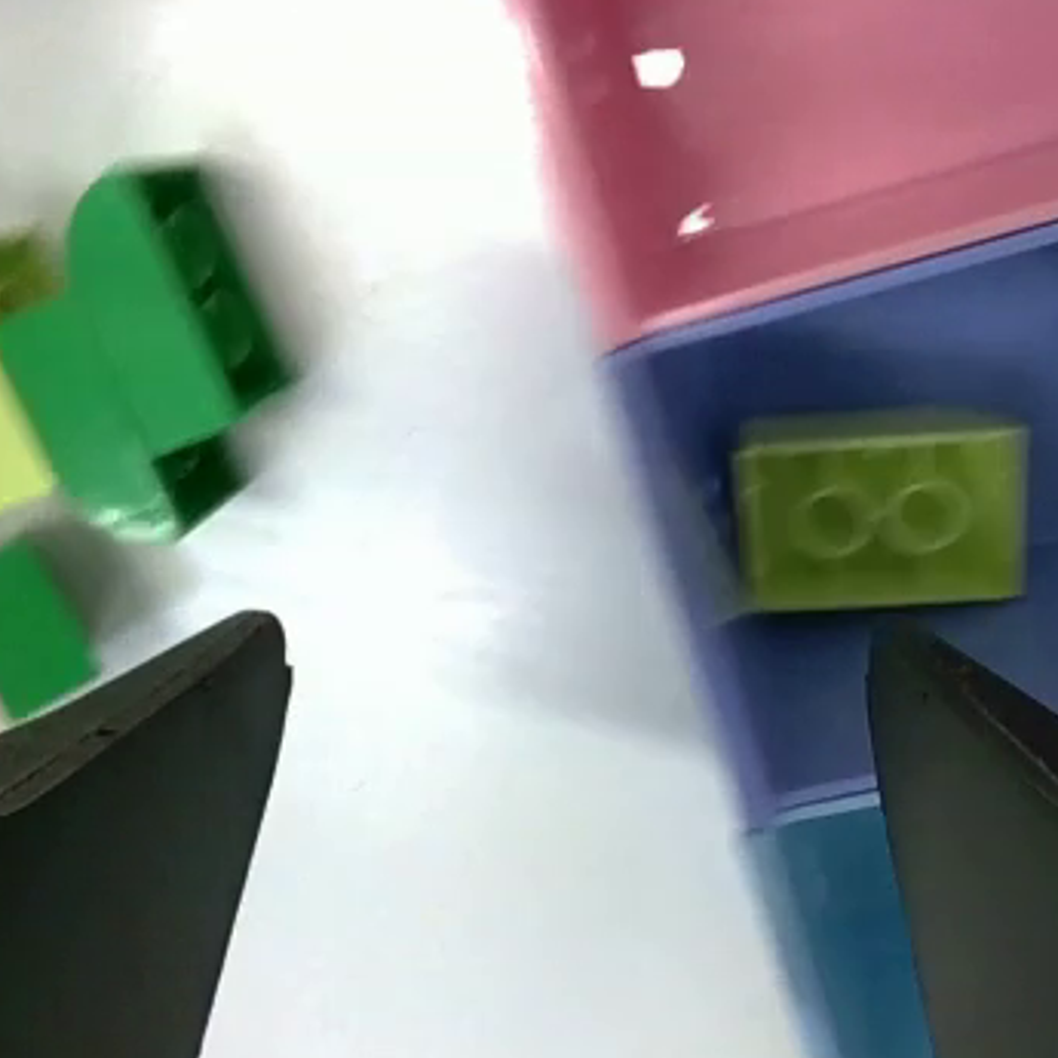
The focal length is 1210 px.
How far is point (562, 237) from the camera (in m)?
0.23
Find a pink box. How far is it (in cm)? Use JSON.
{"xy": [860, 13], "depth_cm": 21.0}
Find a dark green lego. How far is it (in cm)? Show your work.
Position in the image: (167, 295)
Endpoints: (111, 171), (224, 430)
Size in the image = sqrt((224 - 111)^2 + (430 - 171)^2) = 283 px
Actual size ≈ 4.7 cm
Distance = focal length * actual size / size in the image = 1210 * 4.7 / 283 = 20.1 cm
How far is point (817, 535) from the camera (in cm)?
21.7
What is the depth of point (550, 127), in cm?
15.1
